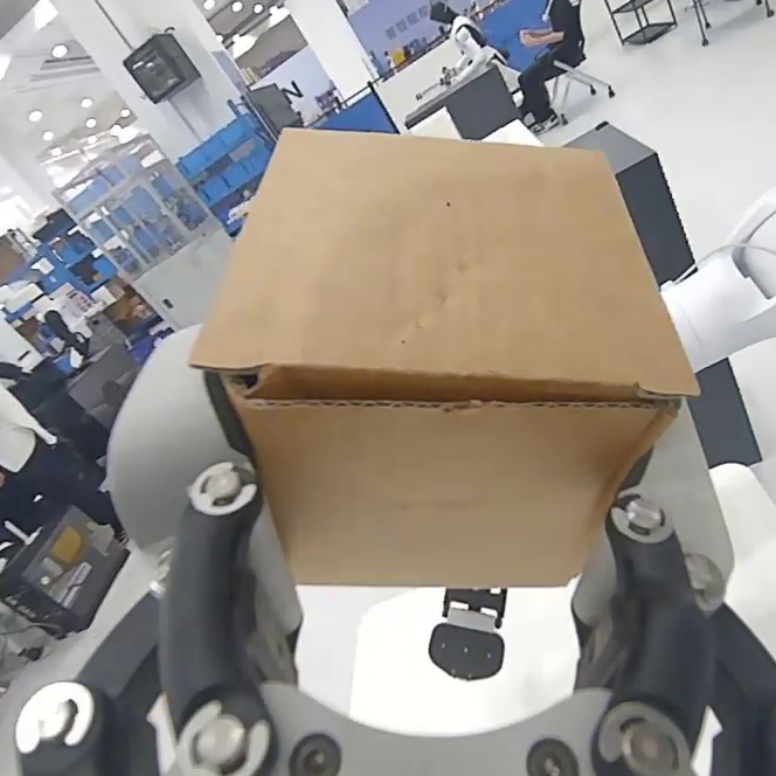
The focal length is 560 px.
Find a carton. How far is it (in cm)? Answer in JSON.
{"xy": [443, 343], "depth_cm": 9.5}
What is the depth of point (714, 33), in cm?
474.5
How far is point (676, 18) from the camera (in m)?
5.826
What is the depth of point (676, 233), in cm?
112.1
